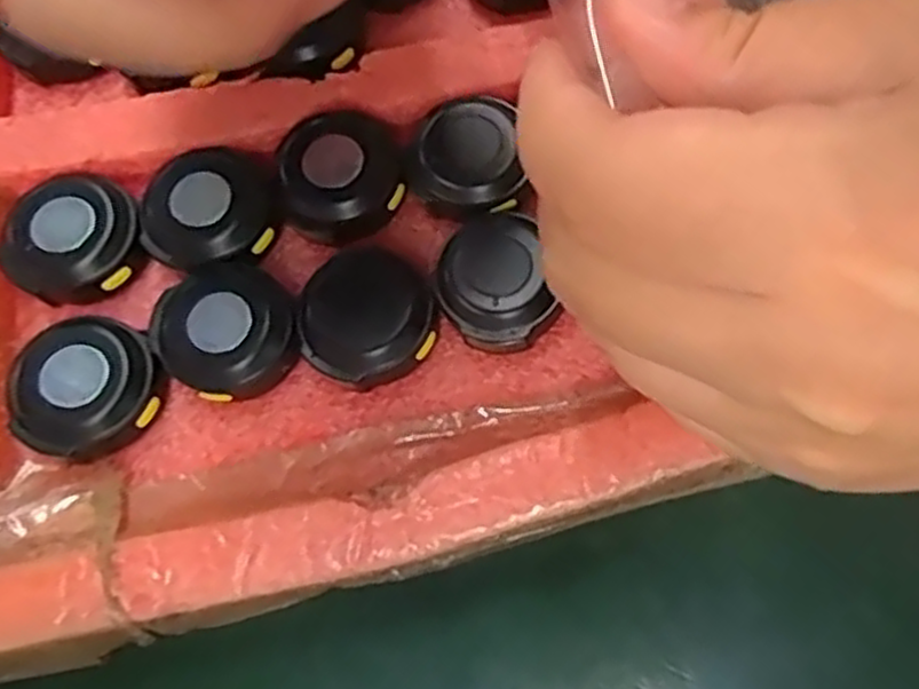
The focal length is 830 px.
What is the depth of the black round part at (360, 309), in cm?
18.6
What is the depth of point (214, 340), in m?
0.177
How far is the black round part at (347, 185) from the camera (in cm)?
19.6
